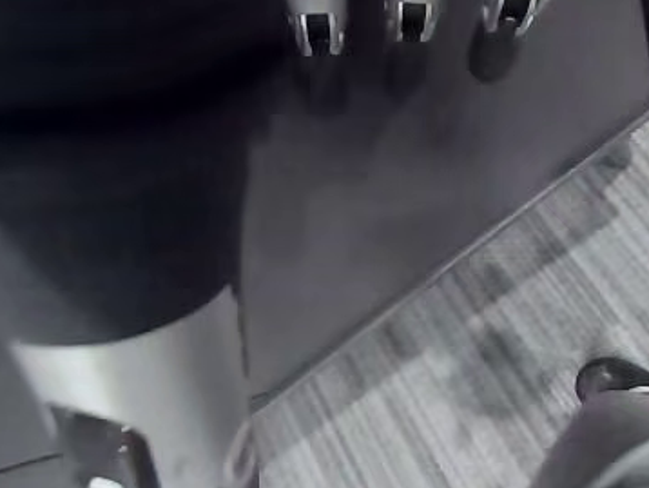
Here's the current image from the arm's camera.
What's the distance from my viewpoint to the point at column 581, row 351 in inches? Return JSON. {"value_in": 24.2}
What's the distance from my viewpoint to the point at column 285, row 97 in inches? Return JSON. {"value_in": 7.1}
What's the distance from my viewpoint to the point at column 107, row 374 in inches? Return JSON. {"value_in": 2.5}
